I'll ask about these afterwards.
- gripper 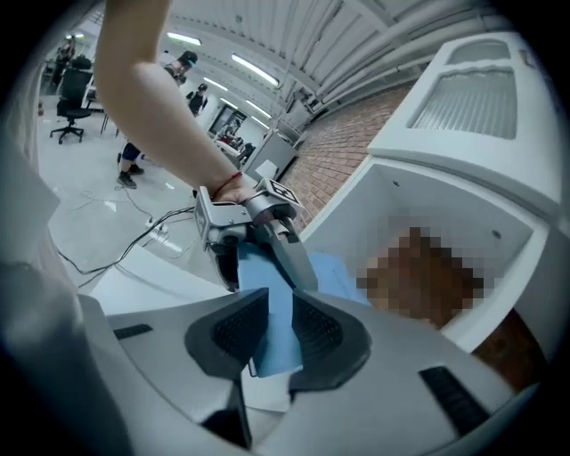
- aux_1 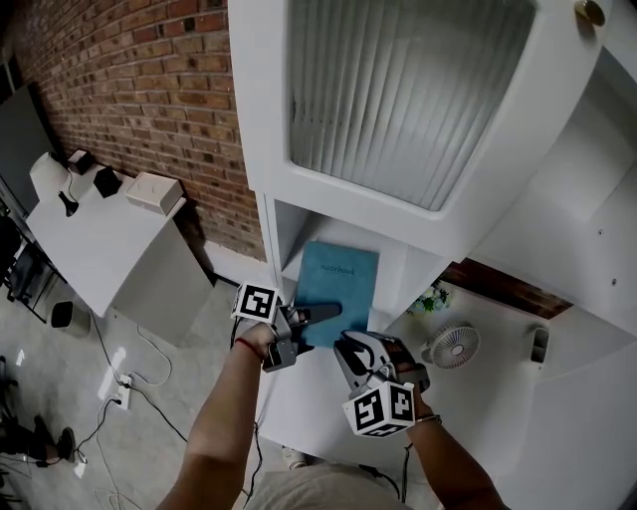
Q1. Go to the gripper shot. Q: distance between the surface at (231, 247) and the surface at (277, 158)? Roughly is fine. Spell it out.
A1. Two hundred twenty-one centimetres.

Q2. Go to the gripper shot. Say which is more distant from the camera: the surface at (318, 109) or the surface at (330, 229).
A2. The surface at (318, 109).

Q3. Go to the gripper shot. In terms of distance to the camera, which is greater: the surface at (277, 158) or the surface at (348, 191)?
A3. The surface at (277, 158).

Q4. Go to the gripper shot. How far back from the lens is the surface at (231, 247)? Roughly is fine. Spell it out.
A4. Sixteen centimetres.

